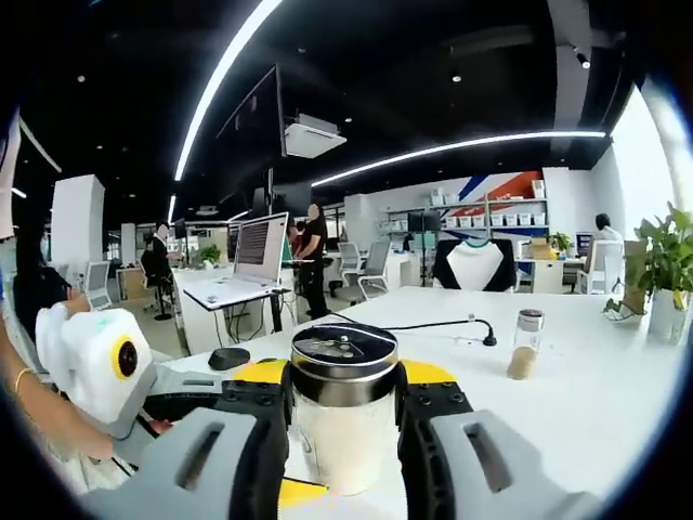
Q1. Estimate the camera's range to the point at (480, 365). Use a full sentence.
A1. Relative to the camera, the point at (480, 365) sits at a depth of 359 millimeters.

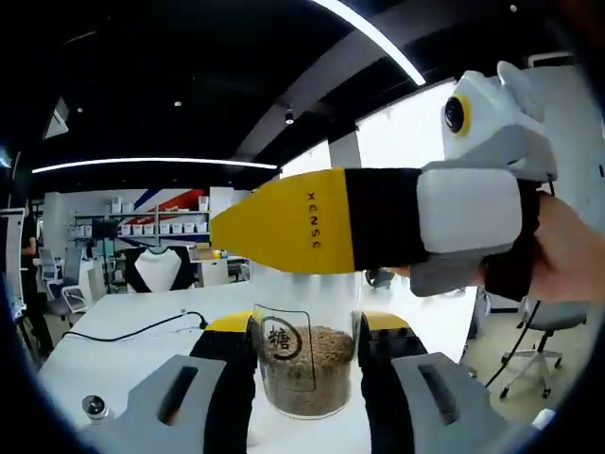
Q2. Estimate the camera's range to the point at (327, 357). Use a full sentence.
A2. Relative to the camera, the point at (327, 357) sits at a depth of 72 millimeters.

